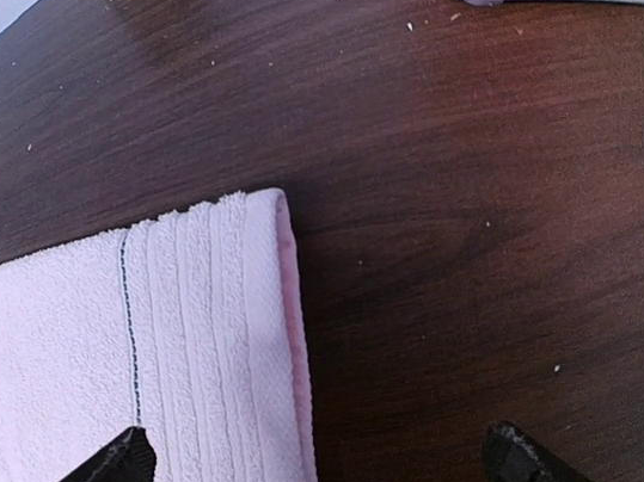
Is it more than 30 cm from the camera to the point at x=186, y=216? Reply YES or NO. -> NO
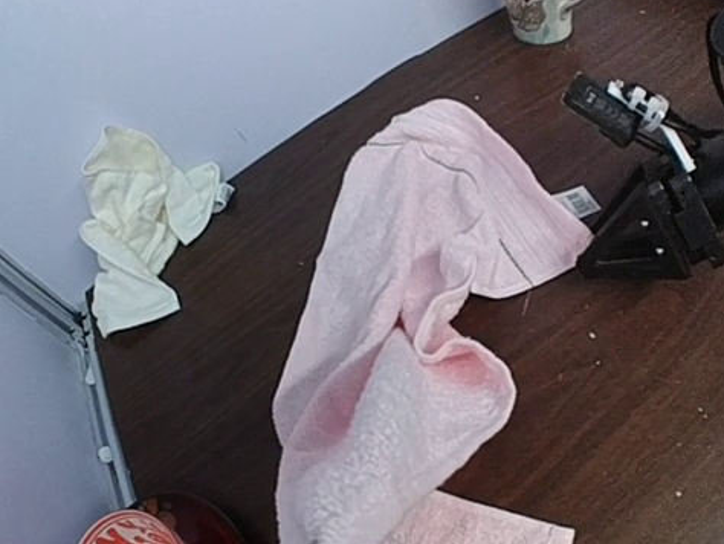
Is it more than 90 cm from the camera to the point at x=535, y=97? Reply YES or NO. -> NO
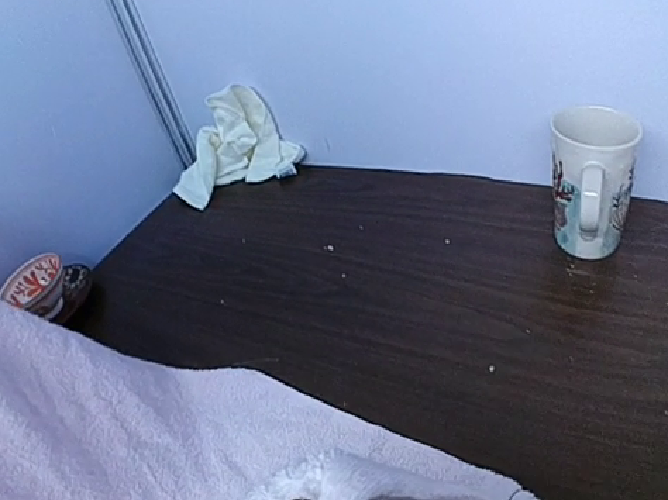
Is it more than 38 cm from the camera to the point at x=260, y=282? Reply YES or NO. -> YES
